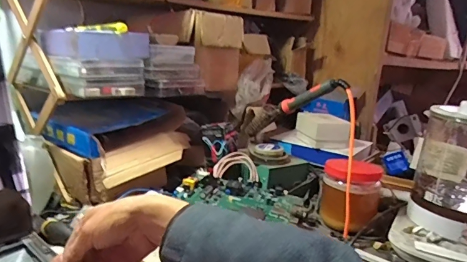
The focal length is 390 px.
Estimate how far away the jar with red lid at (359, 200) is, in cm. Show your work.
Endpoints: (354, 159), (354, 232)
Actual size ≈ 12.2 cm
Apparent size = 232 - 159 = 73 px
Distance from the camera = focal length × actual size / apparent size = 390 × 12.2 / 73 = 65.2 cm
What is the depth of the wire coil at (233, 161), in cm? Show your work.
Endpoints: (212, 170), (258, 175)
Actual size ≈ 8.7 cm
Apparent size = √((258 - 212)² + (175 - 170)²) = 46 px
Distance from the camera = focal length × actual size / apparent size = 390 × 8.7 / 46 = 73.8 cm
